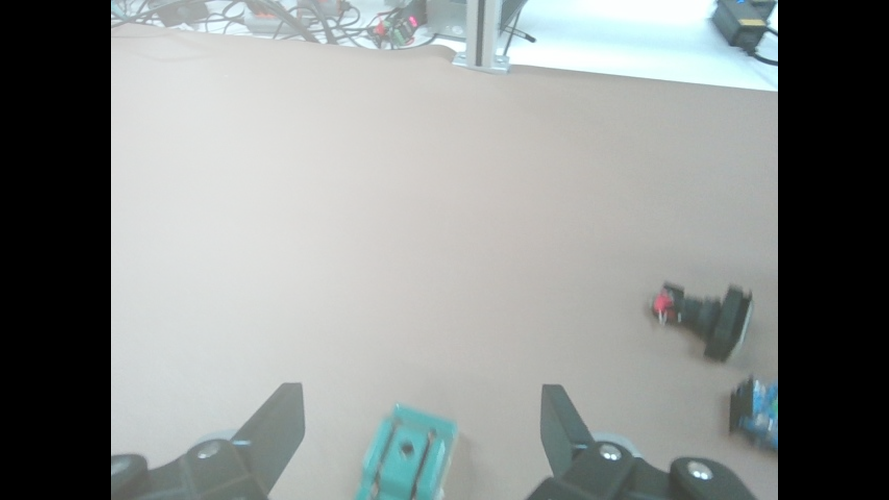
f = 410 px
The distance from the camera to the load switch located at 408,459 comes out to twenty-two centimetres.
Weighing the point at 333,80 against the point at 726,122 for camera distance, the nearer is the point at 726,122.
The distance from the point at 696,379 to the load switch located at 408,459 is twenty-two centimetres.
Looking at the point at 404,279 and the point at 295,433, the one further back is the point at 404,279.
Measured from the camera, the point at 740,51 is sixty-one centimetres away.
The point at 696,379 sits thirty centimetres from the camera.
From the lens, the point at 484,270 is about thirty-six centimetres away.
